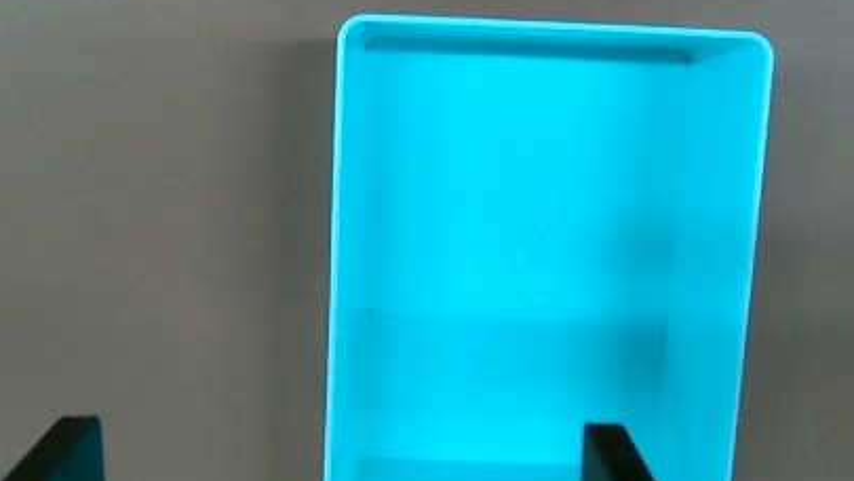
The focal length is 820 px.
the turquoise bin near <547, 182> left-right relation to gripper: right
